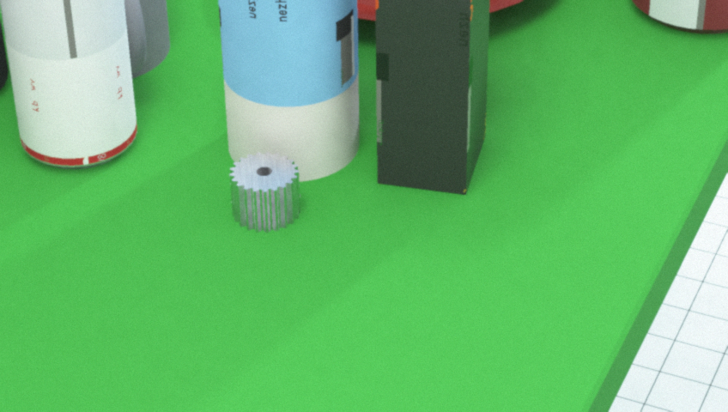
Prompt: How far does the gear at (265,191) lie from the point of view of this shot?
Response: about 78.2 cm

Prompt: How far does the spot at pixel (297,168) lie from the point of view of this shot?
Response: about 79.8 cm

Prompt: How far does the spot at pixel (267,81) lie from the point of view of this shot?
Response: about 79.5 cm

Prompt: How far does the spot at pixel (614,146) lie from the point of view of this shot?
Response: about 84.4 cm

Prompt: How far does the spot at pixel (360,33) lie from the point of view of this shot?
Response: about 92.6 cm

